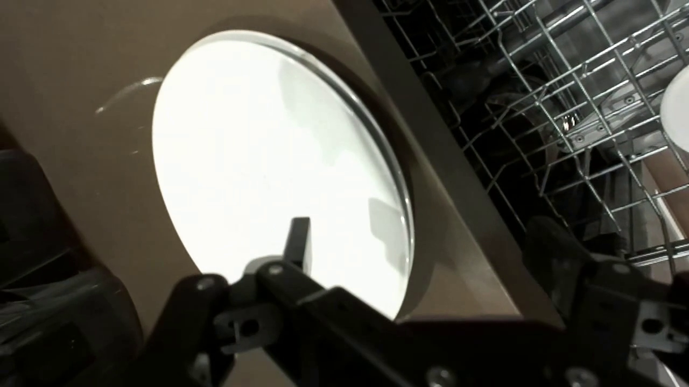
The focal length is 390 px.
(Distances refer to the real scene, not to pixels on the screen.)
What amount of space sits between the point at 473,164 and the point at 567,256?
0.35 meters

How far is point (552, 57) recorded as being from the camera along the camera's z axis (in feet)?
1.37

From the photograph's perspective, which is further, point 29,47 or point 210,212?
point 29,47

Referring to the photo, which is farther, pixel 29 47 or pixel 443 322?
pixel 29 47

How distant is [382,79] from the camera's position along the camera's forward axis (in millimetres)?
197

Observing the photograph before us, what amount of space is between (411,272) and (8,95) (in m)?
0.51

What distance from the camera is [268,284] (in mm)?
109

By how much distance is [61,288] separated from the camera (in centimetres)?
45.0

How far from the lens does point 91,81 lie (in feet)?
1.13

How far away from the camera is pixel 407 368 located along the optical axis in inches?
2.80

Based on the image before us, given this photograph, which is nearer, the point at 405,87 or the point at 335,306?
the point at 335,306

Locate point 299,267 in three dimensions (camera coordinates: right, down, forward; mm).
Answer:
(-15, 23, 126)

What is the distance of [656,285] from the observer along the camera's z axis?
0.377 feet

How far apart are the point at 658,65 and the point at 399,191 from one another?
366mm

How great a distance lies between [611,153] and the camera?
1.440ft

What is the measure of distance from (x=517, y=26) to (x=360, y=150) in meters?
0.34

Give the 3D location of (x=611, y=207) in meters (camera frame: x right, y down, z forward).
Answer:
(0.305, 0.015, 0.457)
